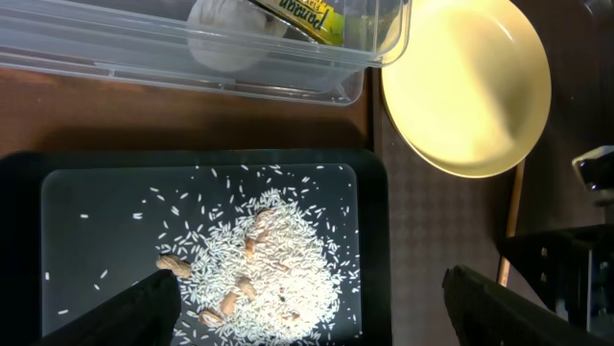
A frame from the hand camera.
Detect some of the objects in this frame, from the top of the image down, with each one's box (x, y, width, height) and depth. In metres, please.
- clear plastic container: [0, 0, 411, 105]; 0.190 m
- yellow bowl: [382, 0, 169, 178]; 0.312 m
- yellow snack packet: [251, 0, 93, 46]; 0.266 m
- white round object: [187, 0, 101, 72]; 0.236 m
- black tray: [0, 150, 391, 195]; 0.225 m
- brown peanut: [156, 255, 36, 23]; 0.246 m

